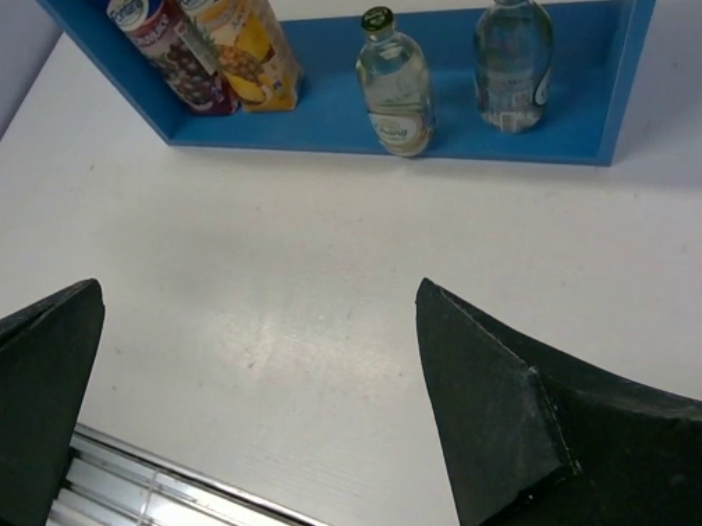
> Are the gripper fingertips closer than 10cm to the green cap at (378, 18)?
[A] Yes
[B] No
B
